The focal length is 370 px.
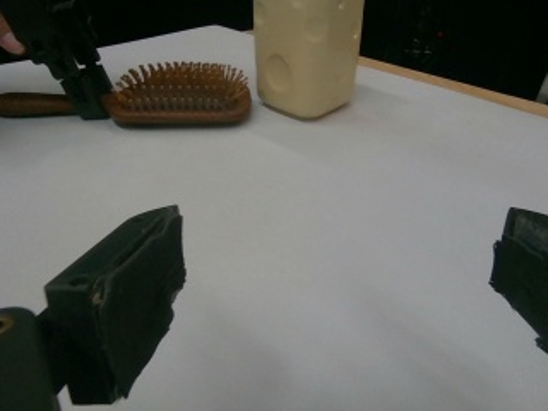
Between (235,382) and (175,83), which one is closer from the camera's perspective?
(235,382)

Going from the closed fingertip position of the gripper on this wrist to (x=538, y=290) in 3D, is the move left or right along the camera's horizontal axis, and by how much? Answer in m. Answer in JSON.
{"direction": "right", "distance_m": 0.036}

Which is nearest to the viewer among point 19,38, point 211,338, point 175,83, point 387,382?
point 387,382

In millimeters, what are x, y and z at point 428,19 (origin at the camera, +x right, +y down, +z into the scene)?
(745, -894, 1729)

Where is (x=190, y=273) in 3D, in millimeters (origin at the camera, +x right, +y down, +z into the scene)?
(-45, 37, 209)

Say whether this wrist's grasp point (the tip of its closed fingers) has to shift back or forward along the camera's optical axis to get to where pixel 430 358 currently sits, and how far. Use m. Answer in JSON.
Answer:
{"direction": "forward", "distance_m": 0.052}

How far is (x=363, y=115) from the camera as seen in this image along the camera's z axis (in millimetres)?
368

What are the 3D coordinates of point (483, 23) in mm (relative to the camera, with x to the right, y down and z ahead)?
(918, -799, 1553)

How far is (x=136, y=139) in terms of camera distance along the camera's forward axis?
333 millimetres

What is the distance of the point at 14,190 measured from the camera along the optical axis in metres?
0.274

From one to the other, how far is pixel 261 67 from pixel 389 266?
0.776 feet

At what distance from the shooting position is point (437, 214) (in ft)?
0.799

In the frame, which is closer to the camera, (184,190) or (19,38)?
(184,190)

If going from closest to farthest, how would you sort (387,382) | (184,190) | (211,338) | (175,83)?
(387,382)
(211,338)
(184,190)
(175,83)

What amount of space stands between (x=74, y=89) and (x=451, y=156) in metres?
0.336

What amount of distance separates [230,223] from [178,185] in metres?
0.059

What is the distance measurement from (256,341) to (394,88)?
35.6 centimetres

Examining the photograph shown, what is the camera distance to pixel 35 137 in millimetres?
337

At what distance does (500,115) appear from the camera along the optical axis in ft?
1.202

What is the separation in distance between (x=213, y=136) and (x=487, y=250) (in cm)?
23.6

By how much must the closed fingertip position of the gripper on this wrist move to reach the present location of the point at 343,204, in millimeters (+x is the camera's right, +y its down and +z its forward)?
(31, -7, 143)

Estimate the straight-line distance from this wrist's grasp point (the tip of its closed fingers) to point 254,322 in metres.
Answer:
0.091

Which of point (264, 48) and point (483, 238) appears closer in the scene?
point (483, 238)

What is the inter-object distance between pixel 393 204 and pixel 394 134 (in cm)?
10.9

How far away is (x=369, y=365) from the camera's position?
6.40 inches

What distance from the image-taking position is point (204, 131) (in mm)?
343

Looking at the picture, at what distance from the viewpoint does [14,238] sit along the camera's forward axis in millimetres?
235
